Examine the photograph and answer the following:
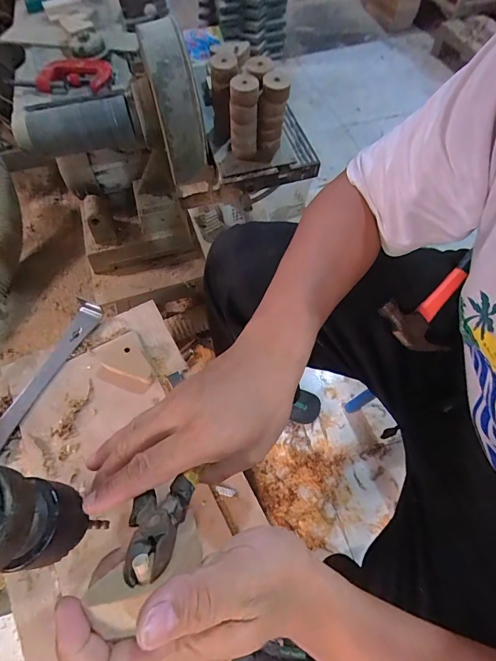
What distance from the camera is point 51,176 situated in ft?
4.510

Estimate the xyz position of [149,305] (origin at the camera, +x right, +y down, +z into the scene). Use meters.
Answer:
(-0.137, -0.034, 0.503)

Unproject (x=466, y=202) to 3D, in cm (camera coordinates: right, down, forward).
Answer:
(17.4, -10.3, 28.9)

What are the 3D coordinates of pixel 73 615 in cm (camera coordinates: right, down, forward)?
(-8.5, 13.9, 17.6)

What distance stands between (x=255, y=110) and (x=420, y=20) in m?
1.919

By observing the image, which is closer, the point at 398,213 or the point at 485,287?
the point at 485,287

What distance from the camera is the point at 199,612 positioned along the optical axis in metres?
0.168

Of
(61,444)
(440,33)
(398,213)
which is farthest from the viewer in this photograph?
(440,33)

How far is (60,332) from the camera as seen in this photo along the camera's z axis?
1063 mm

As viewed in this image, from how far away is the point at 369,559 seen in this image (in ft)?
1.511

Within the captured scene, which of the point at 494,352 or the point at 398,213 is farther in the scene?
the point at 398,213

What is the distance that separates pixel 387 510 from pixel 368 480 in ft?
0.228

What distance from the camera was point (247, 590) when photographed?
7.14 inches

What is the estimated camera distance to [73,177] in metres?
0.761

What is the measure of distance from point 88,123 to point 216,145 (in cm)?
24.7

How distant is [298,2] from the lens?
5.442 ft

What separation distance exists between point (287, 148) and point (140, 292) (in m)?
0.434

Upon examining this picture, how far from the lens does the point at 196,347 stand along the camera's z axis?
99.8 cm

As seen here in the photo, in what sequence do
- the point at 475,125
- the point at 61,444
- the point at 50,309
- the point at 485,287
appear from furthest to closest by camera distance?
the point at 50,309, the point at 61,444, the point at 485,287, the point at 475,125

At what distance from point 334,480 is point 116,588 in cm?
72.7

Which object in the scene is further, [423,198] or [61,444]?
[61,444]

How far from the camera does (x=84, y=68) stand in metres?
0.620
